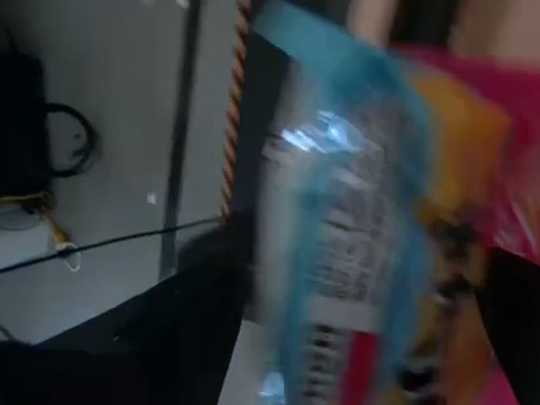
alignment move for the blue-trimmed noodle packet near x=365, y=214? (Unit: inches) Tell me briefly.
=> About 0.1 in left and 1.0 in up.
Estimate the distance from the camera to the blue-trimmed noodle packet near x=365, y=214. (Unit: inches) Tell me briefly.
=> That's 3.1 in.
